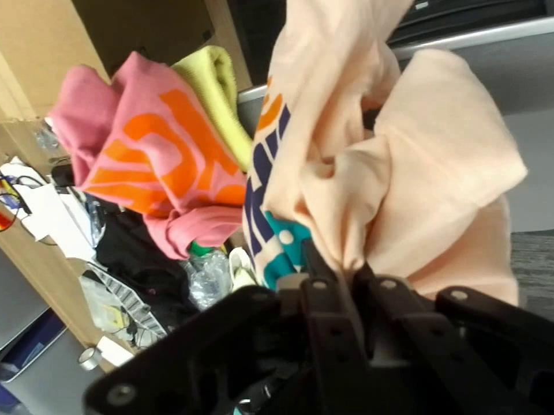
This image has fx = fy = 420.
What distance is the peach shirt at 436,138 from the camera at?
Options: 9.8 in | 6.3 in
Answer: 6.3 in
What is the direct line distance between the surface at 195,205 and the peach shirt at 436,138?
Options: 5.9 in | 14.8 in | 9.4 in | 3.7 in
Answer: 9.4 in
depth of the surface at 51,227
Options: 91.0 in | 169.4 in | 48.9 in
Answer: 48.9 in
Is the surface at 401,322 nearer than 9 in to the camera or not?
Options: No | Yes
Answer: Yes
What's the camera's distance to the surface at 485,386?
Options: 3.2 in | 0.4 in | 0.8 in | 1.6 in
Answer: 3.2 in
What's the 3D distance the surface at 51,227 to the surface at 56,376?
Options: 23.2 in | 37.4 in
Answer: 37.4 in
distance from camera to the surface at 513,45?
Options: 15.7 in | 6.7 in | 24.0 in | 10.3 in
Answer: 10.3 in
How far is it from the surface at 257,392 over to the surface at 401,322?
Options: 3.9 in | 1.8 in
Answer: 1.8 in
